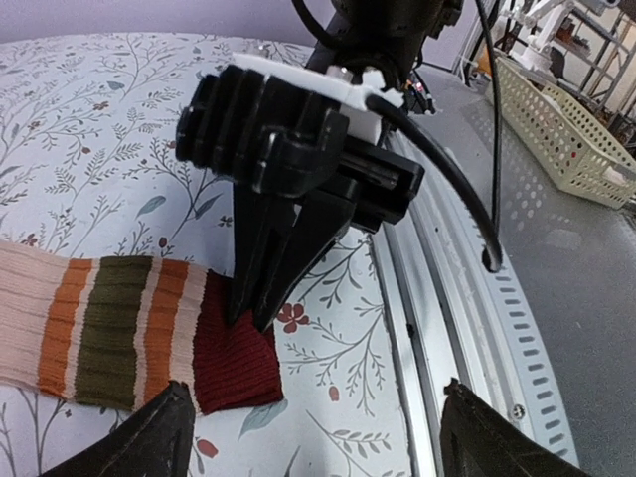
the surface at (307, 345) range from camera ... 18 centimetres
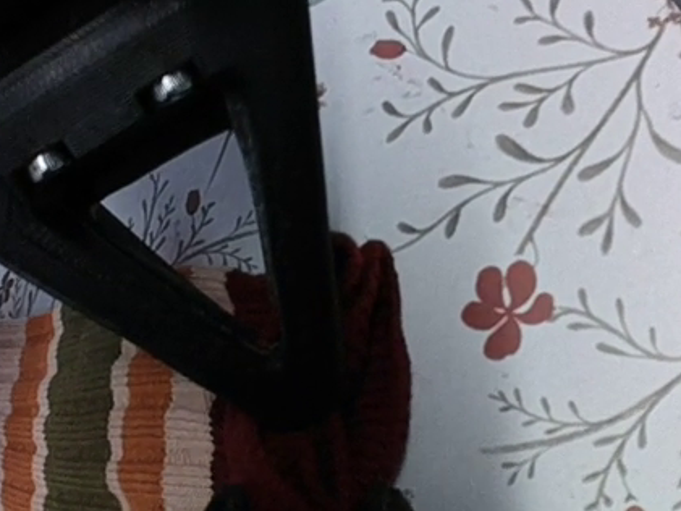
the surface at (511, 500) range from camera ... 9 centimetres
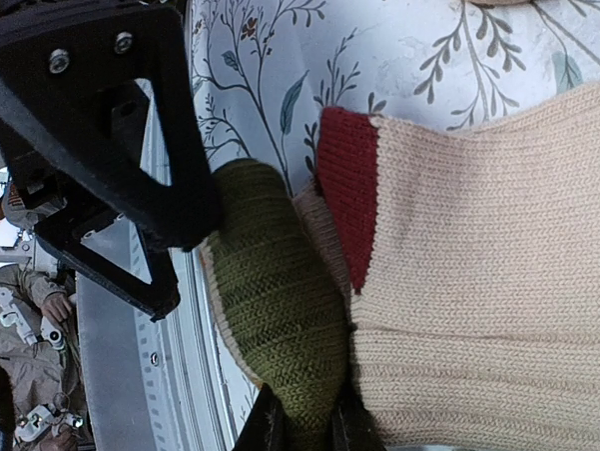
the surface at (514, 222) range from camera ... 7 centimetres
